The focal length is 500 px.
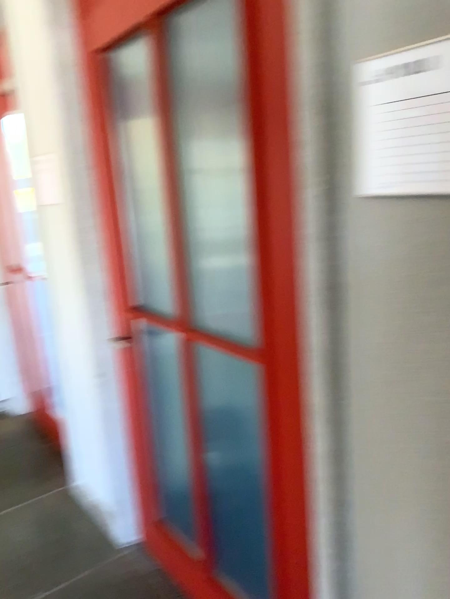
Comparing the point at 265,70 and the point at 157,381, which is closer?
the point at 265,70

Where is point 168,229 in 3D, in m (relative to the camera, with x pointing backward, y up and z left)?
(-1.67, 0.21, 0.18)

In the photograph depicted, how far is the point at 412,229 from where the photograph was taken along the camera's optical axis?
2.59 ft

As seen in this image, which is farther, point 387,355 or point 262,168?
point 262,168

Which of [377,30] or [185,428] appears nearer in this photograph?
[377,30]

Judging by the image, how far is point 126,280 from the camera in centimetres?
188

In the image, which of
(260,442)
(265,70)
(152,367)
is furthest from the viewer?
(152,367)

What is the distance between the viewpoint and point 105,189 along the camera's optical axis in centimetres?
183

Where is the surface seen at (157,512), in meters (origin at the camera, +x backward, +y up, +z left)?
(-2.06, -0.91, 0.28)

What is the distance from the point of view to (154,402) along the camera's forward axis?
2.28 m

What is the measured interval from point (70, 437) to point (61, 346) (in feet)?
1.80

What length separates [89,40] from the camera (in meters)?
1.74

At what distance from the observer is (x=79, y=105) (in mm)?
1845

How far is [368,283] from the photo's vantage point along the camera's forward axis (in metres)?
0.88

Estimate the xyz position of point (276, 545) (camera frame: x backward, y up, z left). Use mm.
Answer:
(-1361, -689, -143)

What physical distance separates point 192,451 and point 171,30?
1.71m

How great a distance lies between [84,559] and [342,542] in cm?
151

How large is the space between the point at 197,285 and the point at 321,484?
120 cm

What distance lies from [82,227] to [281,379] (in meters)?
1.13

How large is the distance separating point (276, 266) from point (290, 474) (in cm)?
53

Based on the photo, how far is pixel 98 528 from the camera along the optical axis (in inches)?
91.3

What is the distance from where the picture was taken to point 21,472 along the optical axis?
2.85m

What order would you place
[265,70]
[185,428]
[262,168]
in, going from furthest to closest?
[185,428] → [262,168] → [265,70]
